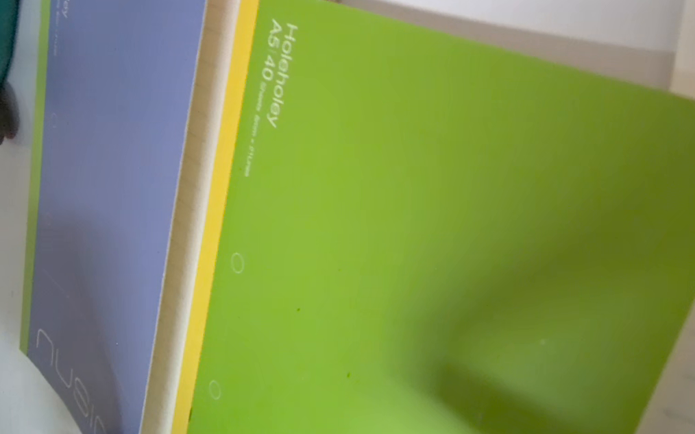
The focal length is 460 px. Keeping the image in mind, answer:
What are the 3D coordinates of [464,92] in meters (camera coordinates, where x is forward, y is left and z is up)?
(0.105, -0.027, 0.027)

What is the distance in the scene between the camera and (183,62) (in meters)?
0.176

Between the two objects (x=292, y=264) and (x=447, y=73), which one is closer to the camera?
(x=447, y=73)

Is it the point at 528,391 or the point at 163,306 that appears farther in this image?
the point at 163,306

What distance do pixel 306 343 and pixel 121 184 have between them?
110 millimetres

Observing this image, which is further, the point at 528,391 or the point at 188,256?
the point at 188,256

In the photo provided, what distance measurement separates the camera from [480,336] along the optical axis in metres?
0.105

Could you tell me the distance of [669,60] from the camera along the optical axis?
0.078 meters

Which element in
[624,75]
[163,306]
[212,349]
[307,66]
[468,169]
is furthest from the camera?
[163,306]

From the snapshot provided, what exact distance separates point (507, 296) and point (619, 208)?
0.031 m

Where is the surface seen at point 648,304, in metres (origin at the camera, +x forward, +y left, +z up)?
(0.081, -0.060, -0.016)

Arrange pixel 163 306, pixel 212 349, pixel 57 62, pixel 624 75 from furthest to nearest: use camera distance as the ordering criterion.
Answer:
1. pixel 57 62
2. pixel 163 306
3. pixel 212 349
4. pixel 624 75

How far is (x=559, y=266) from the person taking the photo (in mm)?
92

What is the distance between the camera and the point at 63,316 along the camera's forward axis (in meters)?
0.253

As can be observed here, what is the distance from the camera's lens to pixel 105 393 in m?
0.225

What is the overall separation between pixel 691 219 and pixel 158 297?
0.178m

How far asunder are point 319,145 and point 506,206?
0.190ft

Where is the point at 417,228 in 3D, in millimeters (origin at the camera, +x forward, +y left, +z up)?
(114, -18, -3)

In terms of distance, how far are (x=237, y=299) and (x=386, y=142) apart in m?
0.076

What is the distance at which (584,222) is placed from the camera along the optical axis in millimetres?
88

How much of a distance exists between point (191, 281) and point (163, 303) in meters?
0.022

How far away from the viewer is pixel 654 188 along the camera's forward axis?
79 millimetres

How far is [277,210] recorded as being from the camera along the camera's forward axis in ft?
0.485
